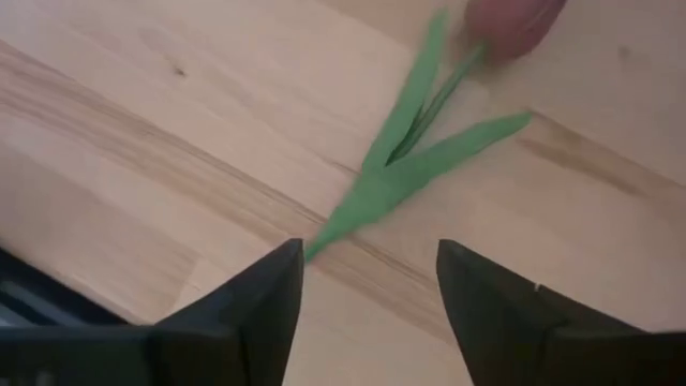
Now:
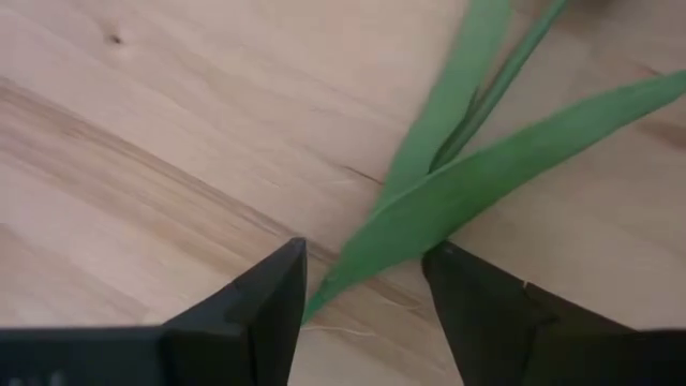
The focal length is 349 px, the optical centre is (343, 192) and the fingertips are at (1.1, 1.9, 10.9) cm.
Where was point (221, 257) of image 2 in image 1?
[249, 220]
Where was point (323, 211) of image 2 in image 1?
[317, 189]
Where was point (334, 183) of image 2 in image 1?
[327, 172]
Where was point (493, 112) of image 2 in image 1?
[428, 128]
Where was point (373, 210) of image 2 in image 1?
[351, 189]
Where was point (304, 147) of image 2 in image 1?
[307, 148]
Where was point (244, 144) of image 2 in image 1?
[271, 145]
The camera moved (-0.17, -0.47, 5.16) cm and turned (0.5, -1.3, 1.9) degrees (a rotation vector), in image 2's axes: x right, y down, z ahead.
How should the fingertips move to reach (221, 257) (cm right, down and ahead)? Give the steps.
In image 1: (249, 220)
Lens distortion: small
Without the rotation = (249, 220) rotated by (-0.5, 1.3, -1.9) degrees = (258, 226)
Parallax in x = 258 - 221 = 37 px
Pixels from centre = 258 - 343 = -85 px
Depth = (focal length * move right - pixels from centre * move ahead) / parallax = (349 * (-0.17) - (-85) * 5.16) / 37 = (-59.33 - (-438.6)) / 37 = 379.27 / 37 = 10.3 cm
Right of the camera = (x - centre x) * depth / focal length = (221 - 343) * 10.3 / 349 = -3.6 cm
Down from the camera = (y - centre y) * depth / focal length = (257 - 192) * 10.3 / 349 = 1.9 cm
Offset = (right, down, depth) - fingertips = (-3.6, 1.9, 10.3) - (1.1, 1.9, 10.9) = (-4.7, 0.0, -0.6) cm
Would the fingertips close on that exact spot? maybe
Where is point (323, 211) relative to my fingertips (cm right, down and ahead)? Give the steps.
In image 1: (317, 189)
Lens distortion: small
Without the rotation = (317, 189) rotated by (-0.5, 1.3, -1.9) degrees = (325, 193)
Parallax in y = 193 - 211 = -18 px
Pixels from centre = 193 - 192 = 1 px
Depth = (focal length * move down - pixels from centre * move ahead) / parallax = (349 * (-0.47) - 1 * 5.16) / (-18) = (-164.03 - 5.16) / (-18) = -169.19 / (-18) = 9.4 cm
Right of the camera = (x - centre x) * depth / focal length = (323 - 343) * 9.4 / 349 = -0.5 cm
Down from the camera = (y - centre y) * depth / focal length = (211 - 192) * 9.4 / 349 = 0.5 cm
Offset = (right, down, depth) - fingertips = (-0.5, 0.5, 9.4) - (1.1, 1.9, 10.9) = (-1.6, -1.4, -1.5) cm
Would the fingertips close on that exact spot? maybe
